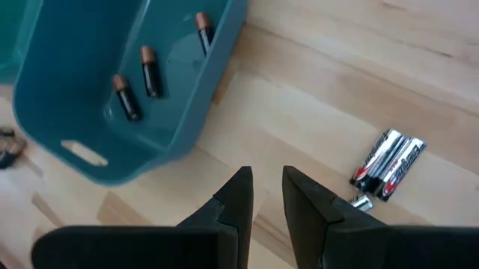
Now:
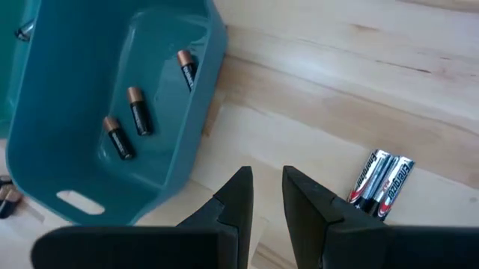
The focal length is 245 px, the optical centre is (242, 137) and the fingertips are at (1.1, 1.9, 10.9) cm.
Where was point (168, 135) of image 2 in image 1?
[176, 100]
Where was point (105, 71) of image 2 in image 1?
[118, 28]
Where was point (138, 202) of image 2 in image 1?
[140, 160]
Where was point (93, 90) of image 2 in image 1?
[105, 46]
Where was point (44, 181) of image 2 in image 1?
[49, 129]
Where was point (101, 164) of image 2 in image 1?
[105, 122]
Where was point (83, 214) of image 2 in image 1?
[86, 163]
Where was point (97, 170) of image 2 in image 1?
[101, 127]
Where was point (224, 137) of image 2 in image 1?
[234, 107]
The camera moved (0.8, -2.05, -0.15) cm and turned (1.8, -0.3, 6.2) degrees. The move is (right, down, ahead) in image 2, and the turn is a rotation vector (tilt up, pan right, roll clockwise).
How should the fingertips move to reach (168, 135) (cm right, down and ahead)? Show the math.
Same point in image 1: (176, 100)
Lens distortion: small
With the camera's turn undone = (176, 100) rotated by (-1.8, 0.3, -6.2) degrees = (174, 115)
Parallax in y = 115 - 135 = -20 px
Pixels from centre = 115 - 137 = -22 px
Depth = (focal length · move down - pixels from centre · move ahead) / parallax = (245 · (-2.05) - (-22) · (-0.15)) / (-20) = (-502.25 - 3.3) / (-20) = -505.55 / (-20) = 25.3 cm
Right of the camera = (x - centre x) · depth / focal length = (168 - 242) · 25.3 / 245 = -7.6 cm
Down from the camera = (y - centre y) · depth / focal length = (135 - 137) · 25.3 / 245 = -0.2 cm
From the fingertips = (right, down, depth) - fingertips = (-7.6, -0.2, 25.3) - (1.1, 1.9, 10.9) = (-8.7, -2.1, 14.4) cm
Between the fingers? no
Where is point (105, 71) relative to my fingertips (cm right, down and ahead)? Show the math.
Same point in image 1: (118, 28)
Lens distortion: small
With the camera's turn undone = (118, 28) rotated by (-1.8, 0.3, -6.2) degrees = (111, 51)
Parallax in y = 51 - 71 = -20 px
Pixels from centre = 51 - 137 = -86 px
Depth = (focal length · move down - pixels from centre · move ahead) / parallax = (245 · (-2.05) - (-86) · (-0.15)) / (-20) = (-502.25 - 12.9) / (-20) = -515.15 / (-20) = 25.8 cm
Right of the camera ≈ -14.6 cm
Down from the camera ≈ -7.0 cm
From the fingertips = (right, down, depth) - fingertips = (-14.6, -7.0, 25.8) - (1.1, 1.9, 10.9) = (-15.7, -8.9, 14.9) cm
Between the fingers? no
